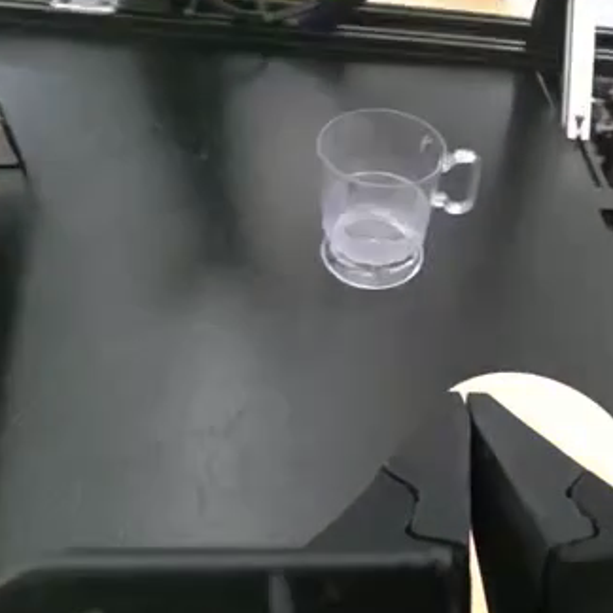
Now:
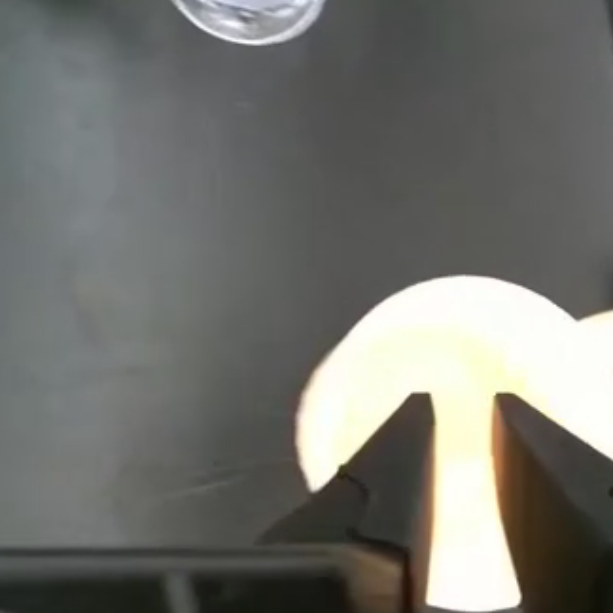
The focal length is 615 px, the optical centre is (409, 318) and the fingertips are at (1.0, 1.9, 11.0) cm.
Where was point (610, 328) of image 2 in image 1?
out of view
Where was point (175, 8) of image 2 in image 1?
[328, 269]
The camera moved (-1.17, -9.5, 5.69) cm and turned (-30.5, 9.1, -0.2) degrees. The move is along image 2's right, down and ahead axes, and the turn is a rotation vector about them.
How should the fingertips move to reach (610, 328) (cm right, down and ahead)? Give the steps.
Same point in image 1: out of view, so can't triangulate
Estimated depth ≈ 18.8 cm
Right of the camera = (x - centre x) · depth / focal length = (610 - 409) · 18.8 / 615 = 6.1 cm
Down from the camera = (y - centre y) · depth / focal length = (328 - 318) · 18.8 / 615 = 0.3 cm
From the fingertips = (right, down, depth) - fingertips = (6.1, 0.3, 18.8) - (1.0, 1.9, 11.0) = (5.1, -1.6, 7.8) cm
Would closing now pinch that exact spot? no
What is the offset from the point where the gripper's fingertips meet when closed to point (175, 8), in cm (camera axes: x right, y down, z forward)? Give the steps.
Same point in image 1: (328, 269)
Lens distortion: small
Without the rotation = (328, 269) rotated by (30.5, -9.1, 0.2) degrees = (194, -126)
Disparity in y = -126 - 8 = -134 px
Pixels from centre = -126 - 318 = -444 px
Depth = (focal length · move down - pixels from centre · move ahead) / disparity = (615 · (-9.5) - (-444) · 5.69) / (-134) = (-5842.5 - (-2526.36)) / (-134) = -3316.14 / (-134) = 24.7 cm
Right of the camera ≈ -9.5 cm
Down from the camera ≈ -12.6 cm
From the fingertips = (right, down, depth) - fingertips = (-9.5, -12.6, 24.7) - (1.0, 1.9, 11.0) = (-10.5, -14.5, 13.7) cm
Would closing now pinch that exact spot? no
